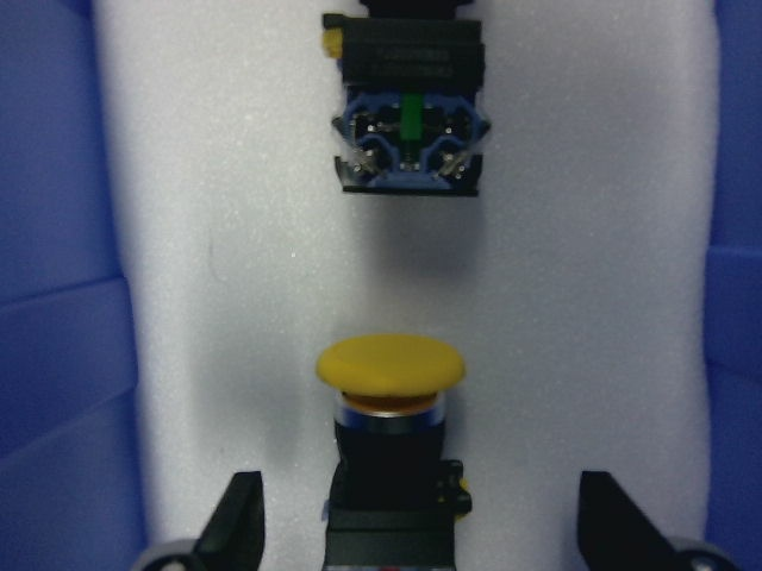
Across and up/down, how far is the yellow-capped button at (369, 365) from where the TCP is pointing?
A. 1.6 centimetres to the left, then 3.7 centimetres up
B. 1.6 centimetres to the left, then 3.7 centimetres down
A.
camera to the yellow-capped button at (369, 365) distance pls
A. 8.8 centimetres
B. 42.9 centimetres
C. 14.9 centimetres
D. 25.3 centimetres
C.
